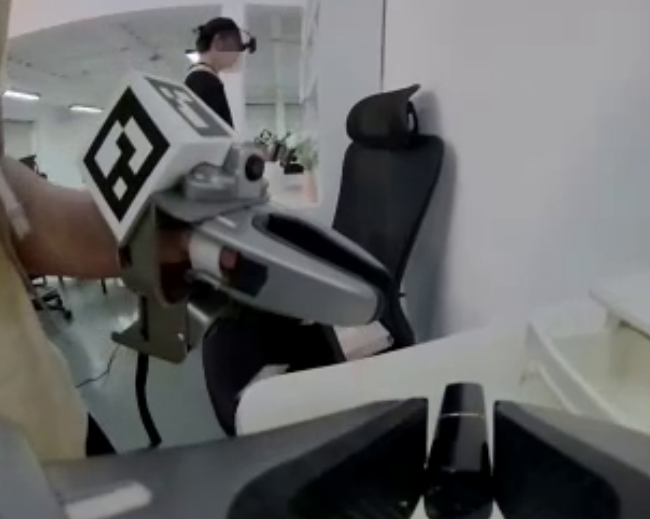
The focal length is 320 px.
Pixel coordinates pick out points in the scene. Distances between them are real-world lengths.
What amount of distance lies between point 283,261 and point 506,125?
1.745ft

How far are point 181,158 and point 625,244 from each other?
0.453 m

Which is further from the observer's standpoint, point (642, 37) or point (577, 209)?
point (577, 209)

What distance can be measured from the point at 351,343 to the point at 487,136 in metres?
0.608

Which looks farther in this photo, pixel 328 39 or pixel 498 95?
pixel 328 39

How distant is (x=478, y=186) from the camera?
0.616 metres

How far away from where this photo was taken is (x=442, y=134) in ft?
2.472

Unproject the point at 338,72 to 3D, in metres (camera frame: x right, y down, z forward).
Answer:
(0.012, -0.727, 1.203)

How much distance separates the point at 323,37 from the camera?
45.80 inches

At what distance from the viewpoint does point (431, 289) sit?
0.919 m

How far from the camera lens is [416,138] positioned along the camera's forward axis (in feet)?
2.629

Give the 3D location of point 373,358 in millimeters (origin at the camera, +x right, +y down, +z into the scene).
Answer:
(46, 102, 331)

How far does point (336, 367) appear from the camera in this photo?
0.329 m

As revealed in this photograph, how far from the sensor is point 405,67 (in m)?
0.962

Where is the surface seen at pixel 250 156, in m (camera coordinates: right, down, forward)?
(-0.051, -0.067, 0.223)

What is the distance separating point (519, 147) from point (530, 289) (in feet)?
0.855

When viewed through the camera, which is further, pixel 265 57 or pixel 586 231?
pixel 265 57

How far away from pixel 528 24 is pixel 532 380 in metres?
0.573

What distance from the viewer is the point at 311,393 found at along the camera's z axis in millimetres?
298

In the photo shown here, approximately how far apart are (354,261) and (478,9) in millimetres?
686

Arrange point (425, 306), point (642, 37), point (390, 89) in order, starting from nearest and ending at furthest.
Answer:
point (642, 37)
point (425, 306)
point (390, 89)

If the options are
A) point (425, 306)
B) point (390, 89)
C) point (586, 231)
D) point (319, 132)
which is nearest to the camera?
point (586, 231)

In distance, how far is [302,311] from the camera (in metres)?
0.184
